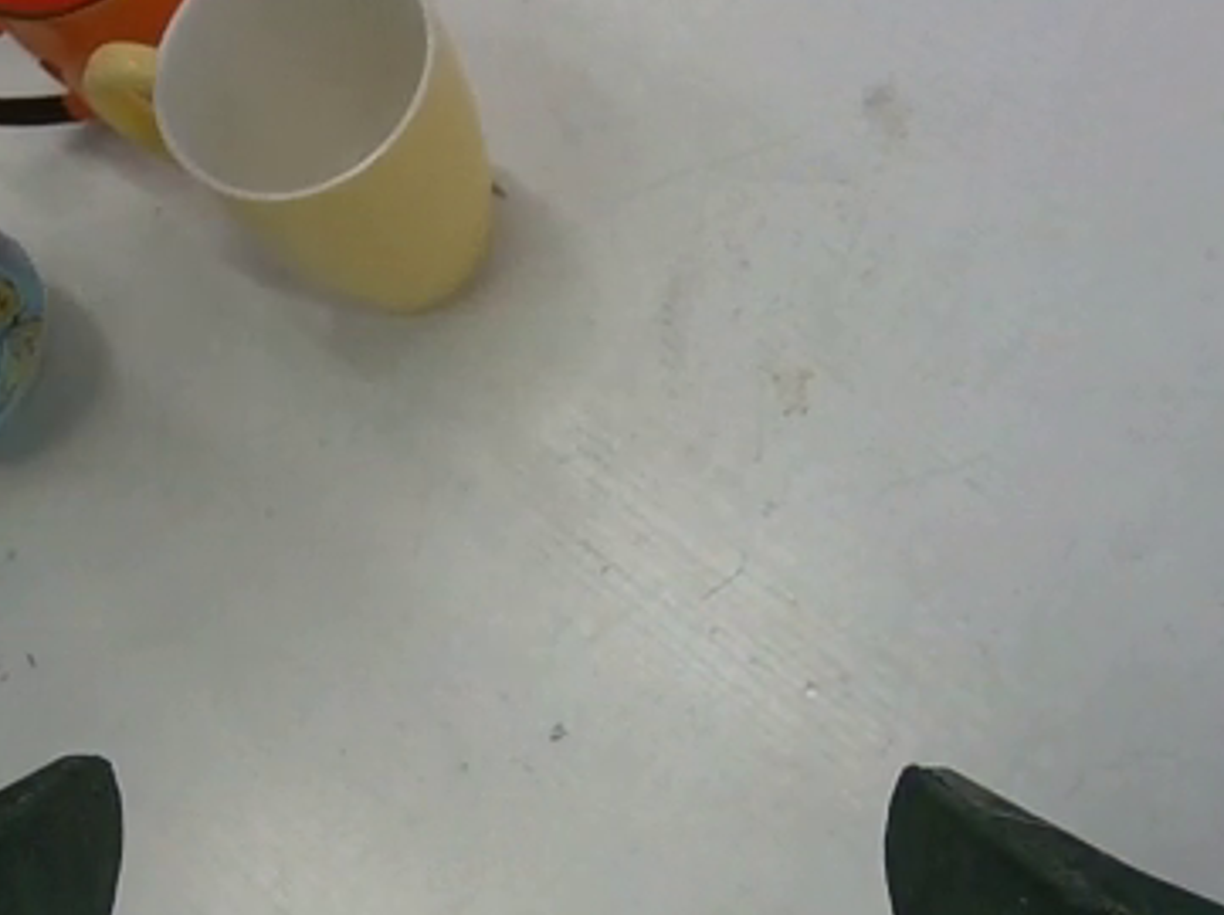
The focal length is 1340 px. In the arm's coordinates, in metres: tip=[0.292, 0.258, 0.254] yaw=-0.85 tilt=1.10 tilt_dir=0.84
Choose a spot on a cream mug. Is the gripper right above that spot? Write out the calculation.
Cream mug: pixel (306, 86)
Where the gripper would land: (716, 869)
Offset right in the picture ≈ -0.111 m
Offset up in the picture ≈ 0.232 m
Picture right, in the arm's axes = (cos(yaw), sin(yaw)) = (cos(-0.85), sin(-0.85)) = (0.660, -0.751)
Picture up, in the arm's axes = (-sin(yaw), cos(yaw)) = (0.751, 0.660)
Move = offset right × picture right + offset up × picture up = -0.111 × (0.660, -0.751) + 0.232 × (0.751, 0.660) = (0.101, 0.236) m
New position = tip + move = (0.292, 0.258) + (0.101, 0.236) = (0.393, 0.494) m
Distance to move = √(0.101² + 0.236²) = 0.257 m
Lined up (within 0.02 m)? 0.257 ≥ 0.02, so no
